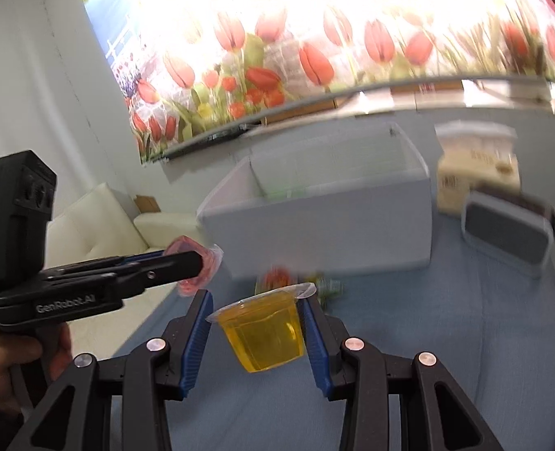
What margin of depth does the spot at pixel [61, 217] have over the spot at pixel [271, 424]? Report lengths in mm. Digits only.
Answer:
703
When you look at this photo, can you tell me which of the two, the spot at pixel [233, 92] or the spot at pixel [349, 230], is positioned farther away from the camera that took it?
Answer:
spot at pixel [233, 92]
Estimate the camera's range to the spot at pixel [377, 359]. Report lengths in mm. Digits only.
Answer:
69
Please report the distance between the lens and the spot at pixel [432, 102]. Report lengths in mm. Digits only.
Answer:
404
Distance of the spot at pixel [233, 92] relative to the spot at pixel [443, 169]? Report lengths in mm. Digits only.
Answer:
495
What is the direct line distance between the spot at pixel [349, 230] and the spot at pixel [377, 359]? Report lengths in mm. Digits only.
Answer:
210
